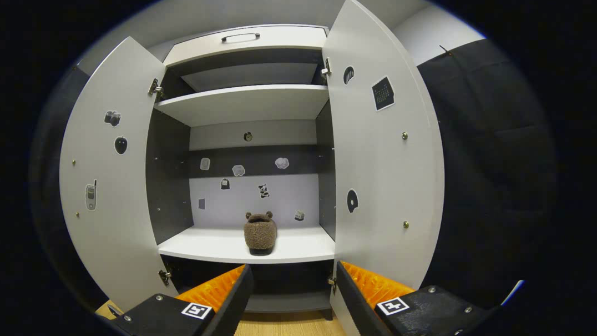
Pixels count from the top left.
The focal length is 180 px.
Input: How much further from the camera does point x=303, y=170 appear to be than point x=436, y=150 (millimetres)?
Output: 559
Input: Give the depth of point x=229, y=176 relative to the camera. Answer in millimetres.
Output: 643
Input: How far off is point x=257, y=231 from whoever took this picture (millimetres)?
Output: 381
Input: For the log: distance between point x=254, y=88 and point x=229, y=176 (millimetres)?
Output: 387
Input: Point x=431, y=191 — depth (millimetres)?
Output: 122
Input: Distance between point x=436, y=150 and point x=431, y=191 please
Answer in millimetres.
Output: 41
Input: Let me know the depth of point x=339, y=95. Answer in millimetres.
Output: 335
